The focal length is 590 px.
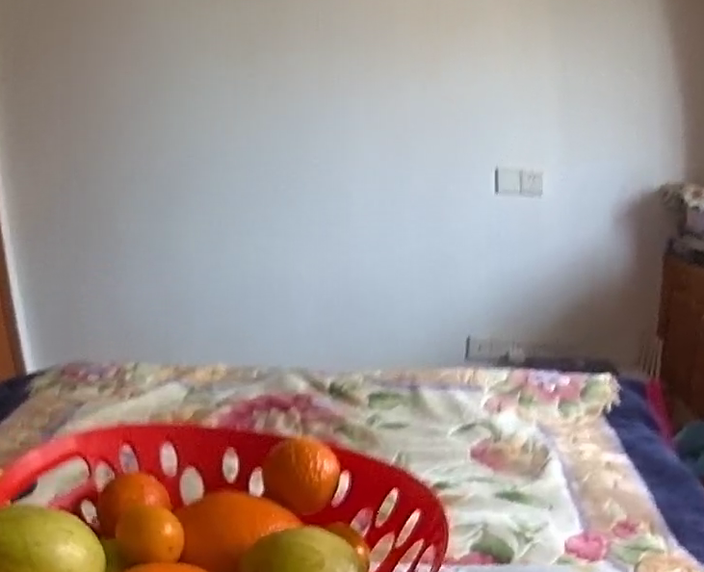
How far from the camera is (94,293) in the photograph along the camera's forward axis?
2145mm

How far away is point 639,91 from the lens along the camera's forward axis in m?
1.872

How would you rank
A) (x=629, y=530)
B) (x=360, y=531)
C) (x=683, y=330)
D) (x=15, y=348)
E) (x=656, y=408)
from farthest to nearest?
(x=15, y=348) → (x=683, y=330) → (x=656, y=408) → (x=629, y=530) → (x=360, y=531)

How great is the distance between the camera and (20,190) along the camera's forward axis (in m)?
2.052

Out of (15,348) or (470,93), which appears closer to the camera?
(470,93)

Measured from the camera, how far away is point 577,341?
2.101m

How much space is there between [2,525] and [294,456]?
168 mm

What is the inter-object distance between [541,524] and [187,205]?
163.7 cm

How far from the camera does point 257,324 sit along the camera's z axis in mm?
2152

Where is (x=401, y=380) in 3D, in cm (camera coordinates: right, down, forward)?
(11.2, 20.9, 132.8)

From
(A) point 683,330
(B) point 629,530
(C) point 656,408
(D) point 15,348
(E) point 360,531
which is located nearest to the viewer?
(E) point 360,531

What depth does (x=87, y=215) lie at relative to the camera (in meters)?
2.071

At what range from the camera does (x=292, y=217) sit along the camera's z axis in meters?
2.054

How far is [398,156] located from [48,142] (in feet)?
4.194

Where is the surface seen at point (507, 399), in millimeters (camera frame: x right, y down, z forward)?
(344, 230, 1251)

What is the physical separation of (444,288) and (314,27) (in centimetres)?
99.5

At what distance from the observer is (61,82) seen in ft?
6.378

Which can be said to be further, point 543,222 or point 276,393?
point 543,222

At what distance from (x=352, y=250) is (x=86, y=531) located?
6.099 ft

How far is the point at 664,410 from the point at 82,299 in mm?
2025

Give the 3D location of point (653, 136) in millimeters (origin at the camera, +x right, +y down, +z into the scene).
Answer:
(1103, -579, 1906)

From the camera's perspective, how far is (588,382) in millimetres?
1299

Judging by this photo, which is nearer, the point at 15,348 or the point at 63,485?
the point at 63,485
